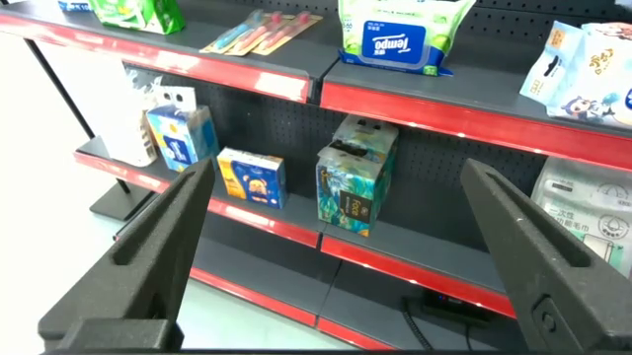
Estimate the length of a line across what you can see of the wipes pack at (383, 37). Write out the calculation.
Real size: about 16.4 cm
Edges: (344, 37), (453, 37)
Size in the image = 453 - 344 = 109 px
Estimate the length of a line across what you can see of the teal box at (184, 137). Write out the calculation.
Real size: about 14.7 cm
Edges: (158, 144), (215, 130)
Size in the image = sqrt((215 - 158)^2 + (144 - 130)^2) = 59 px
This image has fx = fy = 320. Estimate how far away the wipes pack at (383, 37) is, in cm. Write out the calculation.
Distance = focal length * real size / size in the image = 320 * 16.4 / 109 = 48.1 cm
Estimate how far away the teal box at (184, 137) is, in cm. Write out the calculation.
Distance = focal length * real size / size in the image = 320 * 14.7 / 59 = 79.7 cm
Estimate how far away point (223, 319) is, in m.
1.014
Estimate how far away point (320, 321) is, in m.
0.955
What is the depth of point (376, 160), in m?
0.667
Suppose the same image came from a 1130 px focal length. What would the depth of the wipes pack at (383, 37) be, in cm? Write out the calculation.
Distance = focal length * real size / size in the image = 1130 * 16.4 / 109 = 170.0 cm
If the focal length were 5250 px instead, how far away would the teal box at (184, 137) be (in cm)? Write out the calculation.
Distance = focal length * real size / size in the image = 5250 * 14.7 / 59 = 1308.1 cm
